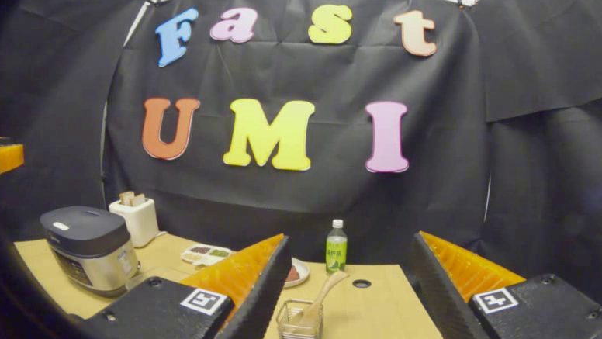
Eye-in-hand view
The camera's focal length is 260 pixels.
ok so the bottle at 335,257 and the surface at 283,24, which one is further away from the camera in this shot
surface at 283,24

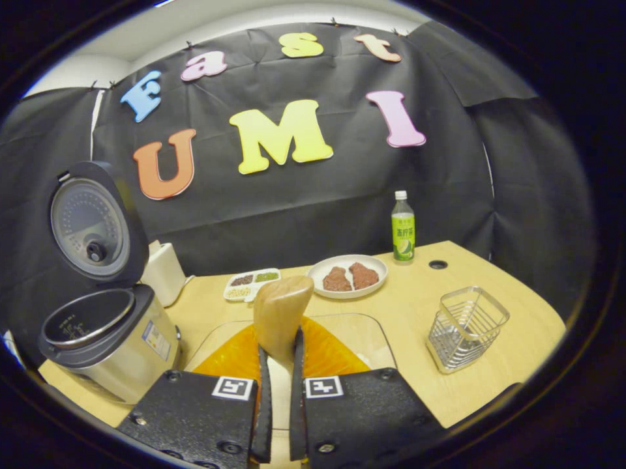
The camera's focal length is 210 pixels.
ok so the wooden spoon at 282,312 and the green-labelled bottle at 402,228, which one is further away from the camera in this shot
green-labelled bottle

